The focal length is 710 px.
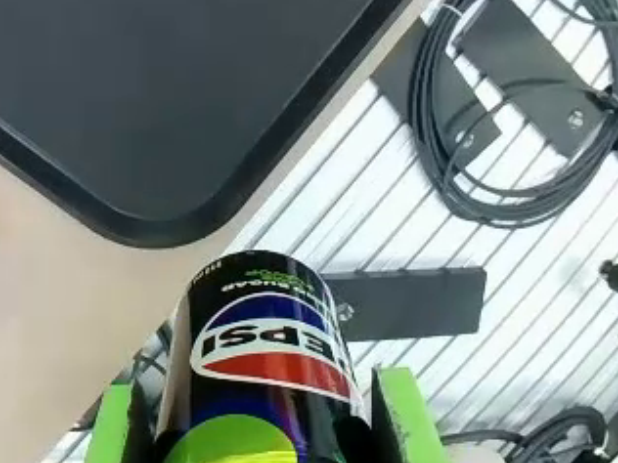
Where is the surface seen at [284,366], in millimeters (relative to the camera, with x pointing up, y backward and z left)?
(-28, -145, 5)

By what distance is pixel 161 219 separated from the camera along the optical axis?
1.298 feet

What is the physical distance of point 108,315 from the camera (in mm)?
409

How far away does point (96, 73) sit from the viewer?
0.360 metres

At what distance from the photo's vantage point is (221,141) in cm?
38.9

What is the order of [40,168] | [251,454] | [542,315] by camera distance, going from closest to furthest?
1. [251,454]
2. [40,168]
3. [542,315]

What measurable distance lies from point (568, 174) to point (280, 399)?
0.545 metres

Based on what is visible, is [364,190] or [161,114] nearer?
[161,114]

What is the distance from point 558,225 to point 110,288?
428 millimetres

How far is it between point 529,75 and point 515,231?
0.472 ft

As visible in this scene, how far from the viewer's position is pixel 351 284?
60.2 centimetres

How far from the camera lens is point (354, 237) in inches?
23.53

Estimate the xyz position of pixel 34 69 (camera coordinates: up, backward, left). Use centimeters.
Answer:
(8.7, -35.1, 14.5)

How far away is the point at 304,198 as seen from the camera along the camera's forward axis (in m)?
0.576

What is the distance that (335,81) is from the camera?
0.383 meters

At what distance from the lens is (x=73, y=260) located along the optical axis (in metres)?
0.393

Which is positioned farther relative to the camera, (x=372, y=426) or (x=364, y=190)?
(x=364, y=190)

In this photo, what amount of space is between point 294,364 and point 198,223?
0.851ft

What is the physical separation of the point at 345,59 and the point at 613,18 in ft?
1.119

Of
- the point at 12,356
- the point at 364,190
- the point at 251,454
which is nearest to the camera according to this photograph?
the point at 251,454

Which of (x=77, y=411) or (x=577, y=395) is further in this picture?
(x=577, y=395)

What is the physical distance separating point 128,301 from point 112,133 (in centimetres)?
10.2

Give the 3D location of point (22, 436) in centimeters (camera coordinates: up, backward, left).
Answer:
(-13.7, -42.6, 18.4)
